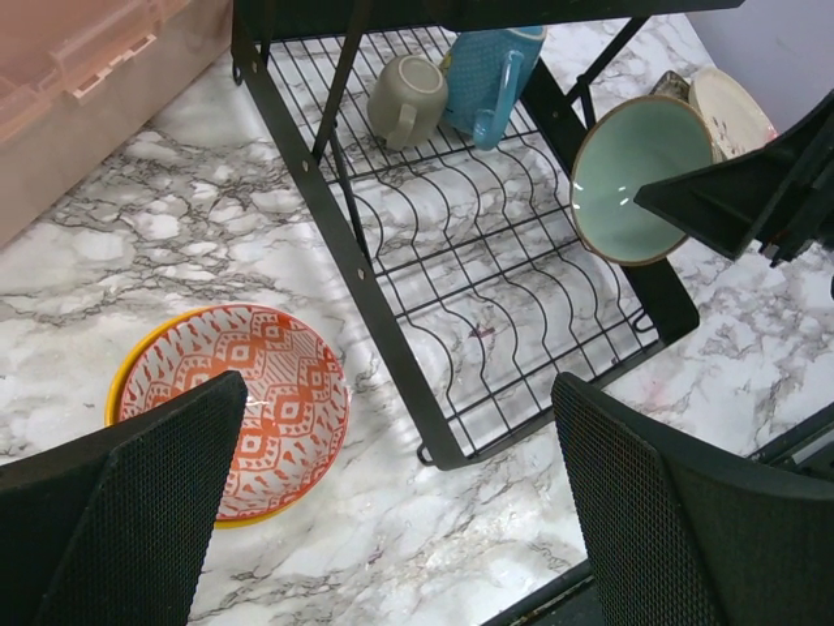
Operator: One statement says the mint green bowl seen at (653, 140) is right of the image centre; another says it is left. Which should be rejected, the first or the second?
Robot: the second
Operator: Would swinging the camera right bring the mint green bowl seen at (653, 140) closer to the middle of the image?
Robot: yes
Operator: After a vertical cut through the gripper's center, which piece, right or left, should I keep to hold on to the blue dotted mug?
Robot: right
